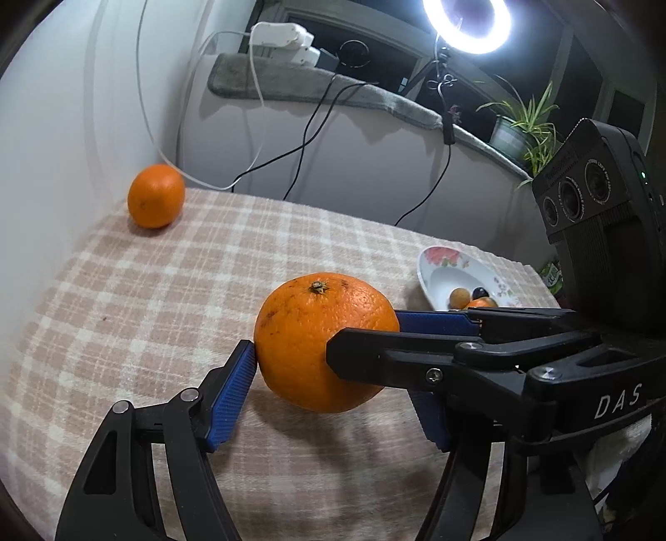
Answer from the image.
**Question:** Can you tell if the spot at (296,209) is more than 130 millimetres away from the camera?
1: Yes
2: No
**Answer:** 1

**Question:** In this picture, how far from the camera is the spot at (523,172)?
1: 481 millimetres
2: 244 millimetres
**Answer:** 1

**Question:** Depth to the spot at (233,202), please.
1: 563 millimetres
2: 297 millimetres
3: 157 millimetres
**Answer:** 2

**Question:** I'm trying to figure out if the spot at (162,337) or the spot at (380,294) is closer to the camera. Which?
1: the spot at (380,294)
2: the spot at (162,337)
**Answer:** 1

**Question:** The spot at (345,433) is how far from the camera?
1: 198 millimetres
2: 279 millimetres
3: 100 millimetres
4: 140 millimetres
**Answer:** 4

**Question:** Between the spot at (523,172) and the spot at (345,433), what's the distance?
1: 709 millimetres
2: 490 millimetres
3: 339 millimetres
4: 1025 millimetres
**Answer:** 1

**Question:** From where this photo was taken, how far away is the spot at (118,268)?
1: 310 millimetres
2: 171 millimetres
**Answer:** 2

